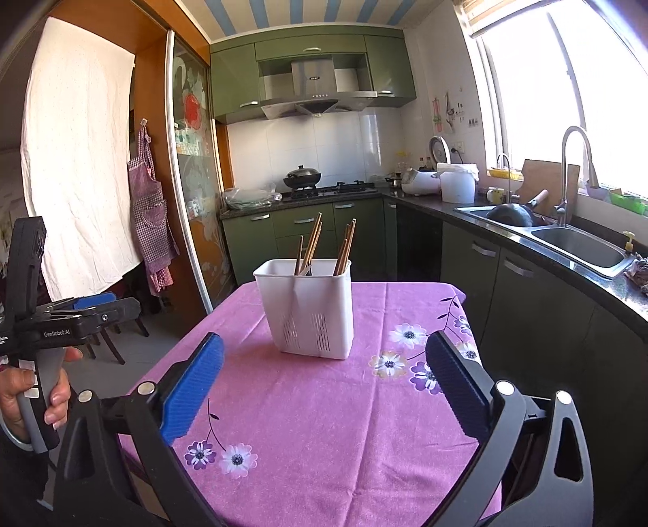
Query: Is the surface at <323, 336> in front of the surface at <171, 236>, as seen from the camera? Yes or no?
Result: Yes.
Query: Distance of the surface at <498, 142> from the lens? Roughly is fine.
Result: Approx. 1.2 metres.
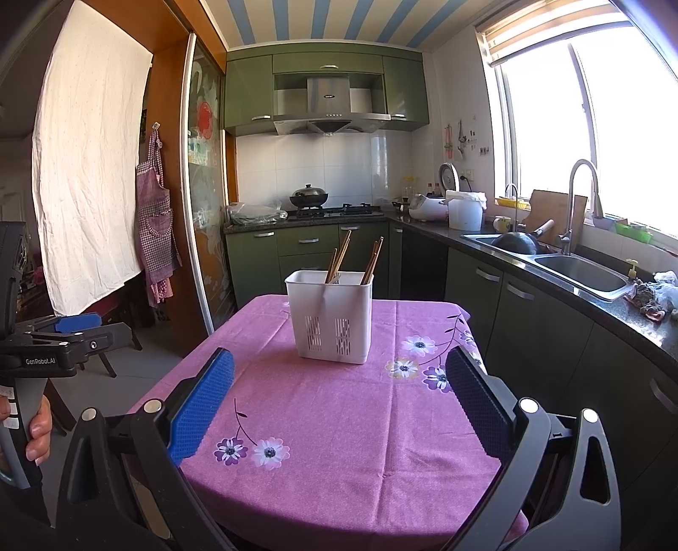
Query: Is the surface at <127, 174> in front of the surface at <489, 124>, as seen from the camera? Yes or no?
Result: Yes.
Query: Distance of the surface at <335, 135> from the lens? Roughly is fine.
Result: Approx. 2.2 metres.
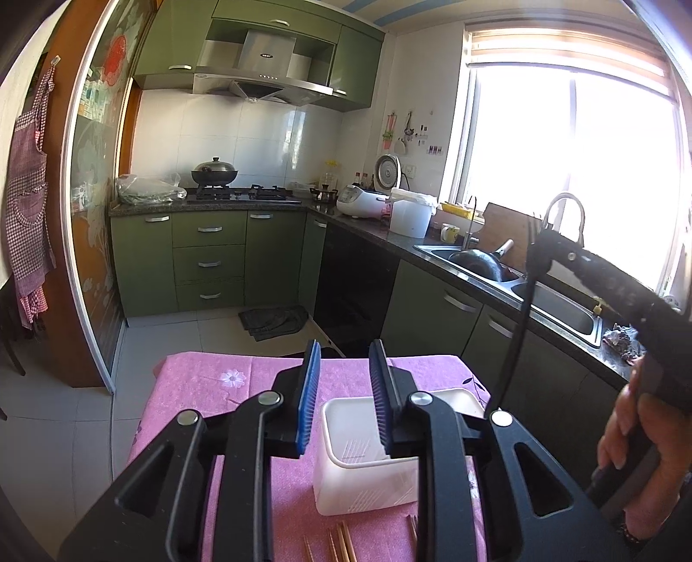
Query: Is the surface at <413, 193> in front of the surface at <480, 354>, as seen from the camera? Yes or no?
Result: No.
Query: Distance of the surface at <127, 269> from the lens? Roughly is fine.
Result: Approx. 1.2 metres.
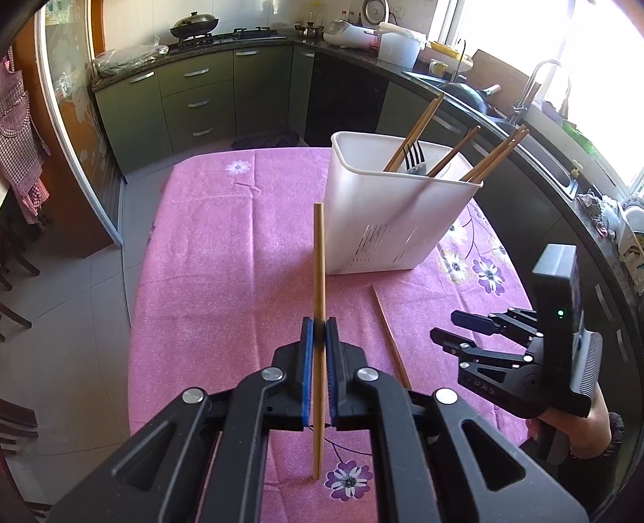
Query: Is the surface at <146, 296> in front of the surface at <464, 345>, as seen from the camera? Yes or no?
Result: No.
Query: Distance of the surface at <455, 304> from the lens? Roughly is fine.
Result: Approx. 0.3 metres.
